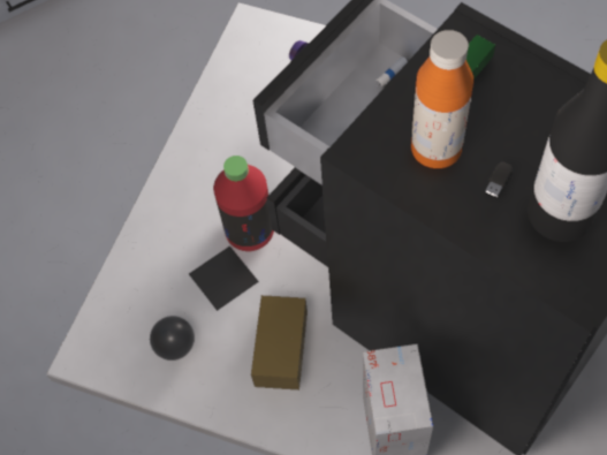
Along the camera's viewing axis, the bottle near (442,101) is 79 centimeters out.
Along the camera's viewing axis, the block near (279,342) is 121 centimeters out.
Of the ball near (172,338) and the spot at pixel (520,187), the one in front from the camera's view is the spot at pixel (520,187).
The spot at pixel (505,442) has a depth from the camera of 116 centimeters.
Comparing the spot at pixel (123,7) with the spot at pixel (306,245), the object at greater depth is the spot at pixel (123,7).
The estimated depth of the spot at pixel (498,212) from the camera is 86 centimeters.
